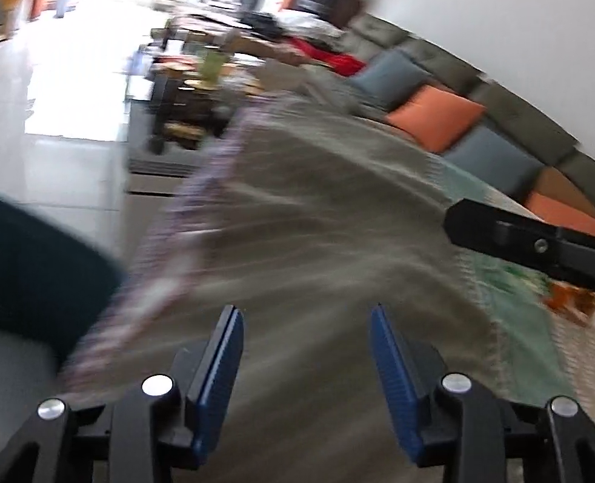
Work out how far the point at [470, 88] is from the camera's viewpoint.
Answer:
The camera sees the point at [470, 88] at a depth of 1.94 m.
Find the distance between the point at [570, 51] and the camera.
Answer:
The z-distance from the camera to the point at [570, 51] is 1.48 m.
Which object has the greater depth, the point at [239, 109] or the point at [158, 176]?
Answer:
When the point at [239, 109] and the point at [158, 176] are compared by camera distance, the farther is the point at [239, 109].
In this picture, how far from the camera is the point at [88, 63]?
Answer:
The point at [88, 63] lies at roughly 2.04 m from the camera.
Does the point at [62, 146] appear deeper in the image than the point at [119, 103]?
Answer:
No
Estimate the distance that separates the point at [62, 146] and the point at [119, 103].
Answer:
The actual distance between the point at [62, 146] and the point at [119, 103] is close to 0.58 m.
